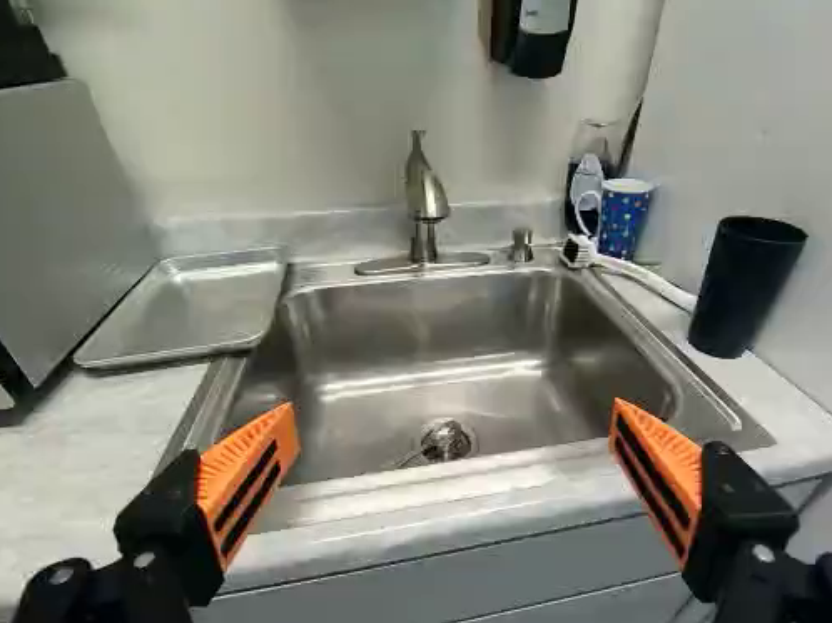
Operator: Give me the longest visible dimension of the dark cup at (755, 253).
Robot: ~180 millimeters
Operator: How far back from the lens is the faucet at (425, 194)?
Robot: ~510 millimeters
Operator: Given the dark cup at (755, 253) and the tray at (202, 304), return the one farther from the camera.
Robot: the tray
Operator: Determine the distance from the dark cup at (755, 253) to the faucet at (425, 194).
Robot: ~392 millimeters
